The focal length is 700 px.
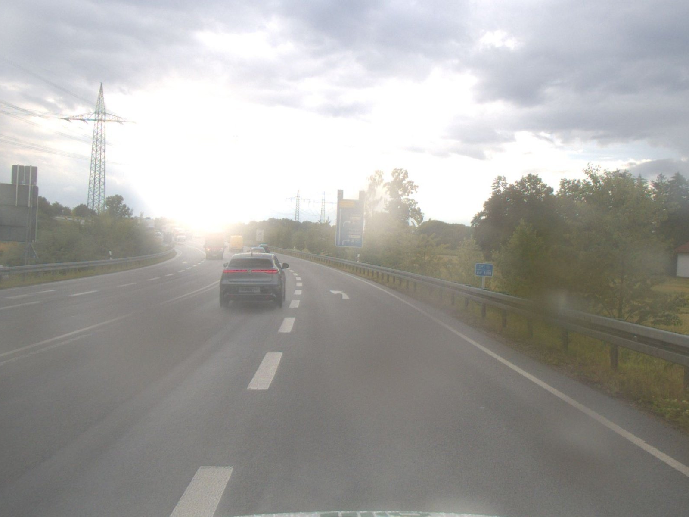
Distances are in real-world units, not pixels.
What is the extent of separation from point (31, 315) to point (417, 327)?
9.58m

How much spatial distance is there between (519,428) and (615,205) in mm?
20598

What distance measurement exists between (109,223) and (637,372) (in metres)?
76.2

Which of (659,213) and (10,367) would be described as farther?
(659,213)

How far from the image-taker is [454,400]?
24.7 feet

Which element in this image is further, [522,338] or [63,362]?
[522,338]

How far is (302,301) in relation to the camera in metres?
22.5

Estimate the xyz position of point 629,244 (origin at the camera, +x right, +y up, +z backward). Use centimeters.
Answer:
(1008, 47, -2465)

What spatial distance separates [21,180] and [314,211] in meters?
37.7

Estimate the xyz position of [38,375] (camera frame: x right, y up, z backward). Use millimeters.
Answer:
(-3912, -1423, -8850)

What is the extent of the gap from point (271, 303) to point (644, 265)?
1430 cm

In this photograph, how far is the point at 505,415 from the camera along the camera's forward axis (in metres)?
6.76

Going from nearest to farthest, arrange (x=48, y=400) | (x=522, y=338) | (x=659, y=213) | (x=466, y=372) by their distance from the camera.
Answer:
(x=48, y=400)
(x=466, y=372)
(x=522, y=338)
(x=659, y=213)

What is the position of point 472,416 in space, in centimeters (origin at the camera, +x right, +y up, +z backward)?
(123, -144, -667)

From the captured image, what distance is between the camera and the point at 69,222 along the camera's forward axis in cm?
6810

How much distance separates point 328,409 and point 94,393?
268 centimetres

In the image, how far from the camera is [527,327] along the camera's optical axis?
15.1 metres

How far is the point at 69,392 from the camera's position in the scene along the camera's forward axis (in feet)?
25.4

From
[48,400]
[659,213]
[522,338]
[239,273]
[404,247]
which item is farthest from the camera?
[404,247]

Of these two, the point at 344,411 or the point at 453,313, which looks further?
the point at 453,313

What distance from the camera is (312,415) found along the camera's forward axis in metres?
6.92

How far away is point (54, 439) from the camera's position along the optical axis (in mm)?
5852

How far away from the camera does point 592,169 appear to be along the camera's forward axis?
26152mm
